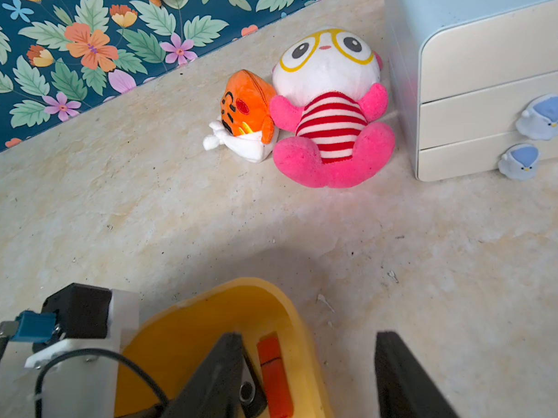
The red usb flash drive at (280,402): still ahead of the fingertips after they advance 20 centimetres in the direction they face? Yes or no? no
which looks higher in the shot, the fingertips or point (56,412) the fingertips
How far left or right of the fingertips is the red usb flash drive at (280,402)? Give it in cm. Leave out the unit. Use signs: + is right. -1.3
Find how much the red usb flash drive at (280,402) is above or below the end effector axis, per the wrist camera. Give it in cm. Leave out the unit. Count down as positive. 16.9
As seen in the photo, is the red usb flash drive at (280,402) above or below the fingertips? below
